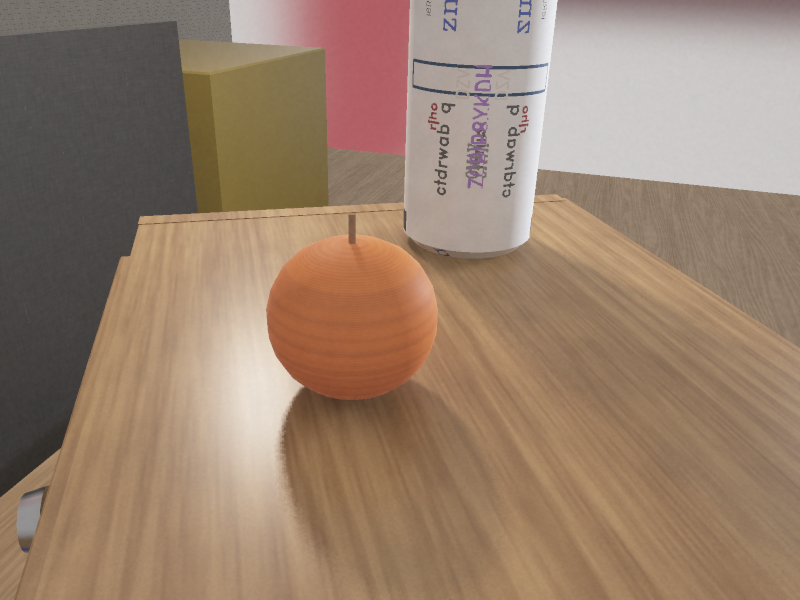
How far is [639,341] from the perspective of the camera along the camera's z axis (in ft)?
0.924

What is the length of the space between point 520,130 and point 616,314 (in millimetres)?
102

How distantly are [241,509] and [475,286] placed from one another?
174mm

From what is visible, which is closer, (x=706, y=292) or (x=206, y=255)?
(x=706, y=292)

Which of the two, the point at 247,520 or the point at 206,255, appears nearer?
the point at 247,520

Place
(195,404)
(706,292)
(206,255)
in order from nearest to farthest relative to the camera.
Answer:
1. (195,404)
2. (706,292)
3. (206,255)

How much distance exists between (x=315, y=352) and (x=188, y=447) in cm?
5.1

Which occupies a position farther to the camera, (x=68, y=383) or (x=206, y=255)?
(x=68, y=383)

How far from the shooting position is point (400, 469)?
205 millimetres

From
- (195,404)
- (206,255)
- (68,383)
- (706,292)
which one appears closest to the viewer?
(195,404)

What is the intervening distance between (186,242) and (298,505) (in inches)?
8.68

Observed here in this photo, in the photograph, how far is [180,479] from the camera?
0.198 metres

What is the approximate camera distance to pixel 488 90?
0.316 metres

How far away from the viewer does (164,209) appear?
111.1 cm

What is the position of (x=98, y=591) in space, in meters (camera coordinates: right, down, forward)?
(-0.073, 0.071, 0.162)

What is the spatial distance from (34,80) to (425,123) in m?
0.697

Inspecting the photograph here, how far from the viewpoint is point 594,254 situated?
1.213ft

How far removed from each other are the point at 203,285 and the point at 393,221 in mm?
134

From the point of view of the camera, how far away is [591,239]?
1.283 feet

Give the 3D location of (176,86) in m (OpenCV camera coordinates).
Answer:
(-0.365, -0.349, 1.092)

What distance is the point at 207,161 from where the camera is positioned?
1332 millimetres

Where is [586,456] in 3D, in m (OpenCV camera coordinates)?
(0.059, 0.050, 0.213)

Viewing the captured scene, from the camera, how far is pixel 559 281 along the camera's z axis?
335mm
